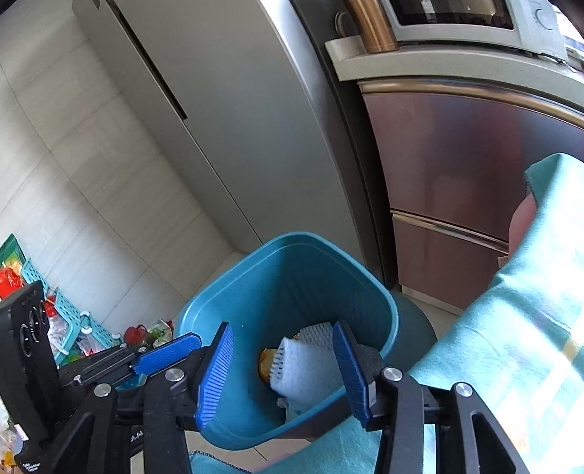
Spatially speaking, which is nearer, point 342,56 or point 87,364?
point 87,364

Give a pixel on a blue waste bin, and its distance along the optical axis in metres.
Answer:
(214,297), 0.282 metres

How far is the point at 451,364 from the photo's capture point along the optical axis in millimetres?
90

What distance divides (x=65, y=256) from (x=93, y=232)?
186mm

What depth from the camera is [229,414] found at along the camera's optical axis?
0.195 meters

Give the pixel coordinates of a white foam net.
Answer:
(304, 367)

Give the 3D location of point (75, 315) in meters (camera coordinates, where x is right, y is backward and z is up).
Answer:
(-1.001, -0.794, -0.326)

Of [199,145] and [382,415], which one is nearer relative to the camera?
[382,415]

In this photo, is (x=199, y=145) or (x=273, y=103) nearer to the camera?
(x=273, y=103)

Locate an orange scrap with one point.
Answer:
(265, 363)

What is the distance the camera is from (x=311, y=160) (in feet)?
1.695

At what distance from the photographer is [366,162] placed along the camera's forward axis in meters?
0.543

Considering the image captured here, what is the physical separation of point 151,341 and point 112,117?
45.54 inches

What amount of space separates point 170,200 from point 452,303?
4.218 ft

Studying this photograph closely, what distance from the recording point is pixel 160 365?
153 mm

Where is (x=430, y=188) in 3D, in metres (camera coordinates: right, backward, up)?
(0.292, -0.468, 0.108)

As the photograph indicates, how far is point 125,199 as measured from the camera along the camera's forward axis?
0.997 m

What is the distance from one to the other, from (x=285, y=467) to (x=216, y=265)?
4.717ft

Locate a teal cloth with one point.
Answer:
(526,330)

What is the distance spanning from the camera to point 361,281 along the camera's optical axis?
0.216 m

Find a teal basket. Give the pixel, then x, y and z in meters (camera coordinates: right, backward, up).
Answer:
(72, 326), at (-0.934, -0.710, -0.346)

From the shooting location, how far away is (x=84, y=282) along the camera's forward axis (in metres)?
0.904
